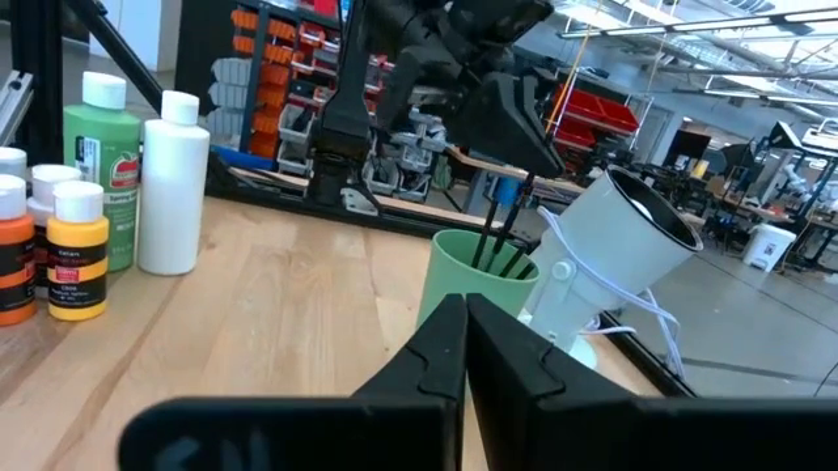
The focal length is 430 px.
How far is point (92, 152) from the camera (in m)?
0.33
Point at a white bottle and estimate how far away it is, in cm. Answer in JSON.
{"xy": [176, 145], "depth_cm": 35.0}
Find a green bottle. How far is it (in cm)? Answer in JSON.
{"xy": [100, 126], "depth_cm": 32.3}
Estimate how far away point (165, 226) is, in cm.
37.5
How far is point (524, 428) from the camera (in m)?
0.06
